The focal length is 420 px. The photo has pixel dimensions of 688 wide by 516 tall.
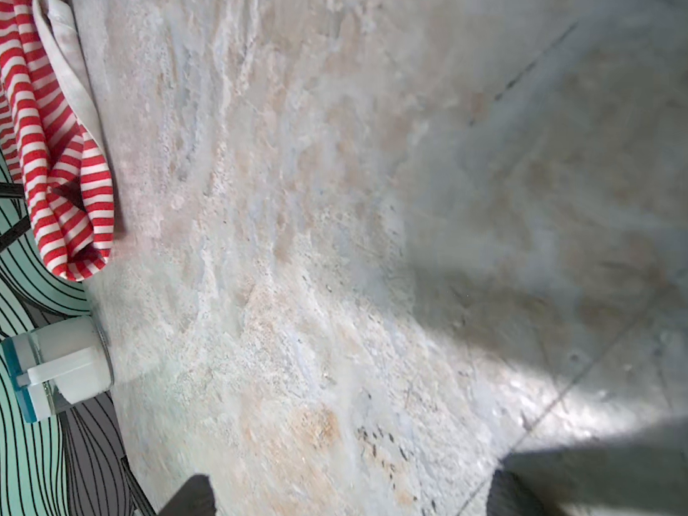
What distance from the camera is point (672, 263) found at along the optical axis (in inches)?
2.42

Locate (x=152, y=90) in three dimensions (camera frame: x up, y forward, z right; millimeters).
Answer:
(72, 193, -87)

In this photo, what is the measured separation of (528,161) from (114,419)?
2.124 feet

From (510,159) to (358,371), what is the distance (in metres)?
0.075

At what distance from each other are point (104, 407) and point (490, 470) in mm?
602

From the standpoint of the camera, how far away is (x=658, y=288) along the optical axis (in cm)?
6.4

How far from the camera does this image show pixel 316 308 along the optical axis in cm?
13.6

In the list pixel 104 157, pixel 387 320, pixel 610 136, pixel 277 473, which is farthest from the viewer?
pixel 104 157

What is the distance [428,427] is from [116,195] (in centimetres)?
25.9

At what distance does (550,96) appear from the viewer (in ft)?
0.225

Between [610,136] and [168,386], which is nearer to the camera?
[610,136]

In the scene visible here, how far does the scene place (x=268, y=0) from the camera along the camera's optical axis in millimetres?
117

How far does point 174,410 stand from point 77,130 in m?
0.190

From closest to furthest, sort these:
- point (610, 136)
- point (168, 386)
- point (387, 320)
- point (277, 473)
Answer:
point (610, 136)
point (387, 320)
point (277, 473)
point (168, 386)

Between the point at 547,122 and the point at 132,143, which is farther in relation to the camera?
the point at 132,143

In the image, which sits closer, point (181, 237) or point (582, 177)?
point (582, 177)

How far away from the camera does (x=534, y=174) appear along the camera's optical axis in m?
0.074

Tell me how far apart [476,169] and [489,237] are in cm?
1.3

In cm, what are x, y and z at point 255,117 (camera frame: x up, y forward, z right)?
(4.2, 13.6, -2.8)

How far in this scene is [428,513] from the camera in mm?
118

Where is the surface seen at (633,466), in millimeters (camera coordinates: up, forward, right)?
(-34, 73, 50)

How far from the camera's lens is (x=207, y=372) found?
233 millimetres

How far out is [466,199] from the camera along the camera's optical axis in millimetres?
85
